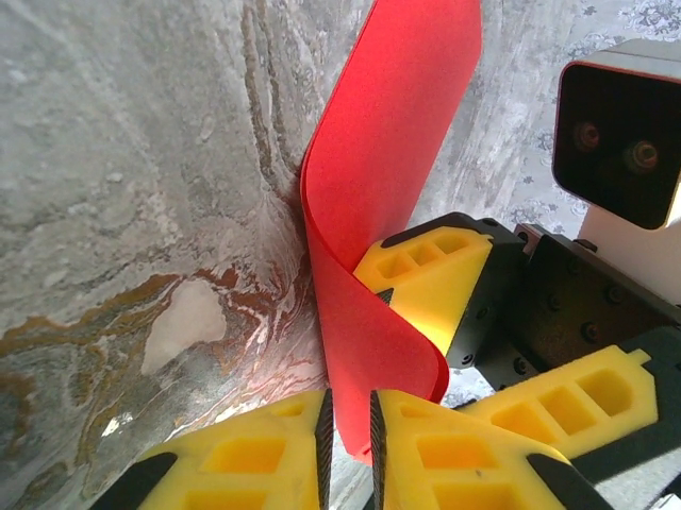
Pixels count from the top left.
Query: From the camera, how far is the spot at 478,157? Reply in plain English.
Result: From where the picture was taken, the spot at 478,157 is about 28.3 cm away.
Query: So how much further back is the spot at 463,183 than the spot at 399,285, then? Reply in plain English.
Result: The distance from the camera to the spot at 463,183 exceeds that to the spot at 399,285 by 13.3 cm.
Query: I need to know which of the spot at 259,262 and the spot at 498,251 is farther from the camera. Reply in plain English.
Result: Depth comparison of the spot at 259,262 and the spot at 498,251: the farther is the spot at 498,251.
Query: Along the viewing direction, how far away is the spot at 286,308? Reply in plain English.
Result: The depth of the spot at 286,308 is 11.5 cm.
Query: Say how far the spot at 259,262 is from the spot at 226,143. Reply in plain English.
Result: The spot at 259,262 and the spot at 226,143 sit about 3.1 cm from each other.
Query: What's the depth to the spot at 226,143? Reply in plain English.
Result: The camera depth at the spot at 226,143 is 7.3 cm.
